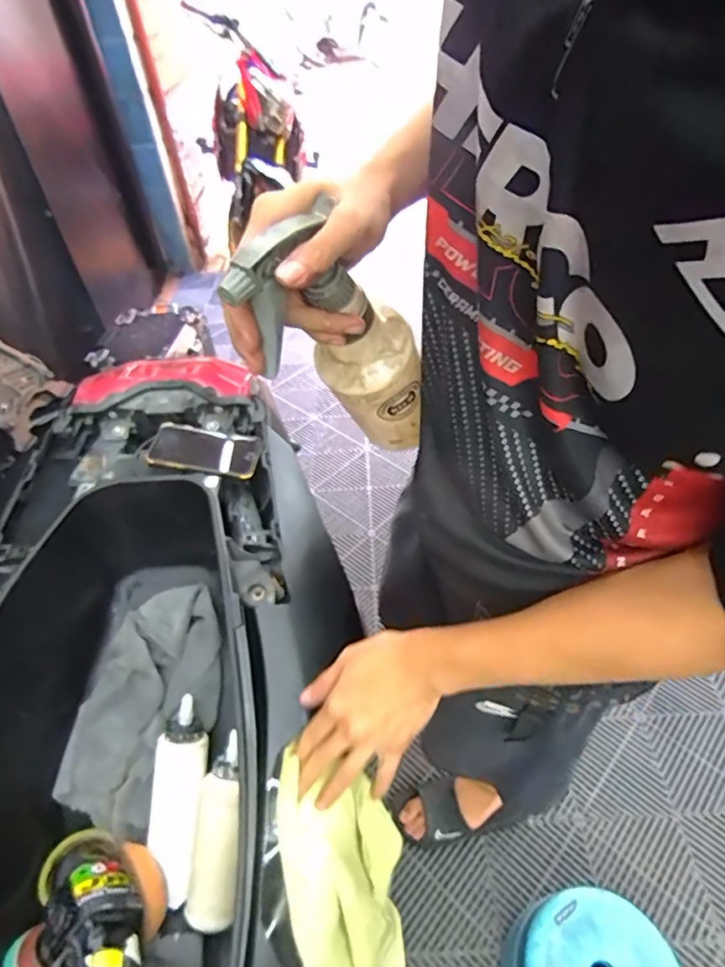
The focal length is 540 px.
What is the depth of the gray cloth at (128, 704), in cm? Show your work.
Opposite edges: (192, 583), (110, 832)
Real size ≈ 32.5 cm
Apparent size = √((192 − 110)² + (832 − 583)²) = 262 px
Depth = focal length × real size / apparent size = 540 × 32.5 / 262 = 67.0 cm
